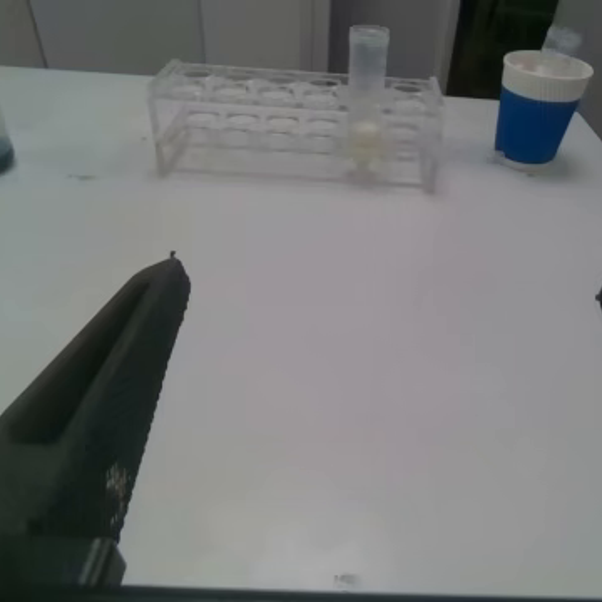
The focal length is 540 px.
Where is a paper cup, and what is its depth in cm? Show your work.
Position in the image: (544, 76)
Opposite edges: (537, 163), (549, 54)
Size in pixels = sqrt((549 - 537)**2 + (163 - 54)**2) = 110 px
Actual size ~ 9.7 cm
Depth = focal length * actual size / size in pixels = 540 * 9.7 / 110 = 47.6 cm
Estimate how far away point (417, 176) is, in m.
0.490
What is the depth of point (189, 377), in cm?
29.5
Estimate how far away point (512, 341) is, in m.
0.331
